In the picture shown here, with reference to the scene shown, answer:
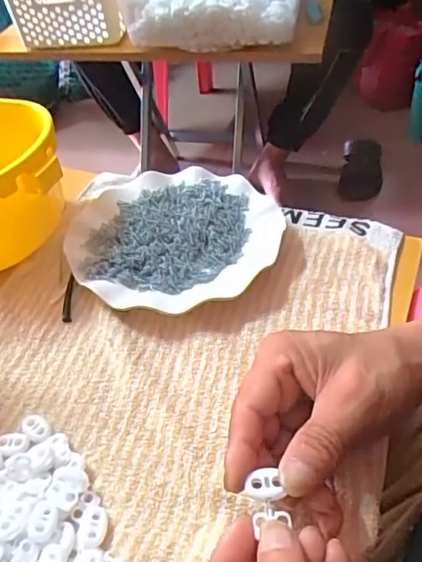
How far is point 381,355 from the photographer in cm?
29.0

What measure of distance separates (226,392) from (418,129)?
1.31 m

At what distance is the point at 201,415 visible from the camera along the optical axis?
357mm

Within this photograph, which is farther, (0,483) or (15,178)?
(15,178)

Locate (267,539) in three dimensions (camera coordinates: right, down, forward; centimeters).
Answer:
(2.5, 11.7, 24.4)

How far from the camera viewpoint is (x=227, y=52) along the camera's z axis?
82.1 cm

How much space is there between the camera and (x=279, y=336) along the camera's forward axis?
301 millimetres

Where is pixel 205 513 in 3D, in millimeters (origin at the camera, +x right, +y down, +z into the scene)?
(-3, 135, 312)

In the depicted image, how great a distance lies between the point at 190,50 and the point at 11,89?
1.04 m

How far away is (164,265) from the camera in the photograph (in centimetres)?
44.5

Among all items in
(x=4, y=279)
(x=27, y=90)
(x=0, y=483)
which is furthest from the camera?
(x=27, y=90)

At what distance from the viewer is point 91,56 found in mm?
872

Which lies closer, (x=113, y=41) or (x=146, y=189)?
(x=146, y=189)

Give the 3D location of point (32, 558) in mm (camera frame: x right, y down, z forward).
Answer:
(-96, 149, 287)

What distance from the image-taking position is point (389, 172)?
1436 millimetres

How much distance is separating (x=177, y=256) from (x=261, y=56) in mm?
520

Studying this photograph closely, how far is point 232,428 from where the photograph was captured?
0.914 feet

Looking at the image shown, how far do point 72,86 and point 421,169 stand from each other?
1.19 metres

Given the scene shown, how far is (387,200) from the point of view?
1392 millimetres

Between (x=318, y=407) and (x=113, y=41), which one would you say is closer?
(x=318, y=407)

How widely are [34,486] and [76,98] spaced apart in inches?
69.79

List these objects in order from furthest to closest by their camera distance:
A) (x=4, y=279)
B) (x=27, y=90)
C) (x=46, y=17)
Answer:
1. (x=27, y=90)
2. (x=46, y=17)
3. (x=4, y=279)

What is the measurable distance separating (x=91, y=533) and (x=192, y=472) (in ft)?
0.22
